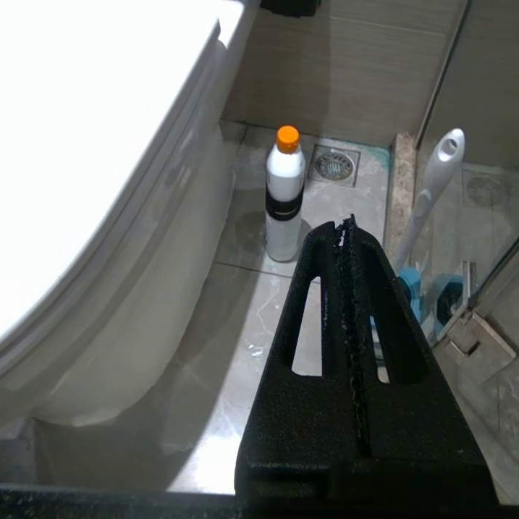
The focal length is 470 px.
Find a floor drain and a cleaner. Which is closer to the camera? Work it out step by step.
Floor drain: pixel (335, 161), depth: about 97.9 cm
Cleaner: pixel (287, 156), depth: about 66.2 cm
Depths: 66.2 < 97.9
Closer to the camera: cleaner
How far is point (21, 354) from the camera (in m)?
0.33
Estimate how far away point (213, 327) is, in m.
0.78
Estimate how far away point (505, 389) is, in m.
0.48
